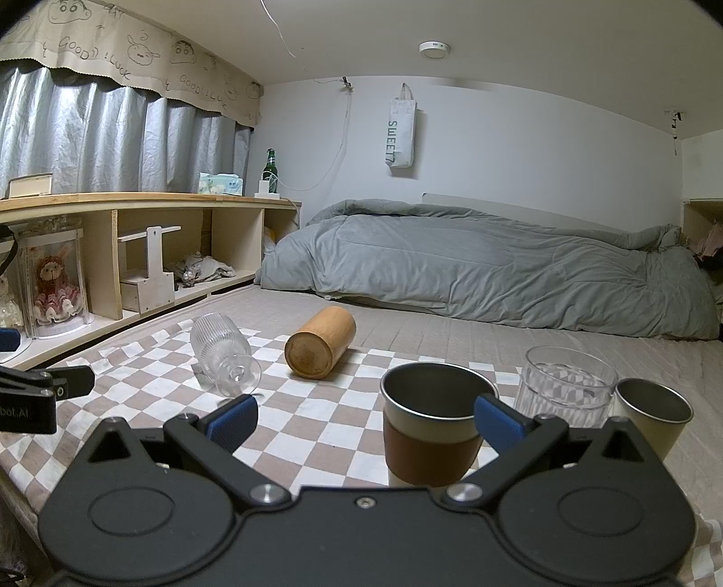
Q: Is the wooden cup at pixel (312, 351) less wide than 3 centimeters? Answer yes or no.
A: No.
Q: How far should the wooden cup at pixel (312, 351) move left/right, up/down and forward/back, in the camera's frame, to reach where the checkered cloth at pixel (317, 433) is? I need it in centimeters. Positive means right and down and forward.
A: [2.1, 7.5, -10.9]
